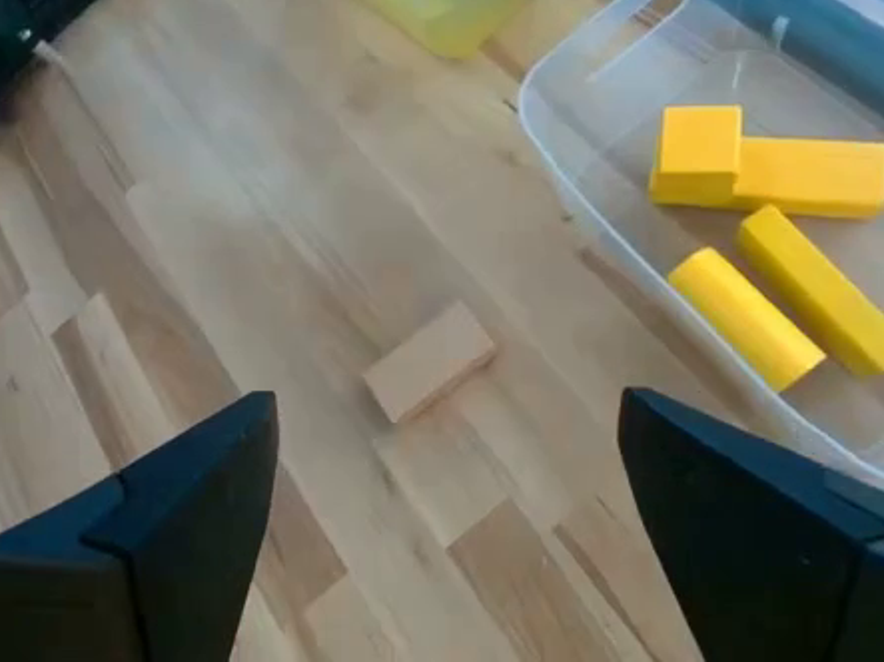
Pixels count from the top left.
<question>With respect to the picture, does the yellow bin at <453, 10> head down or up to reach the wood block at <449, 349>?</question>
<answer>down</answer>
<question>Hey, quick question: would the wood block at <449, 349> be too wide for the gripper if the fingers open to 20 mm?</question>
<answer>yes</answer>
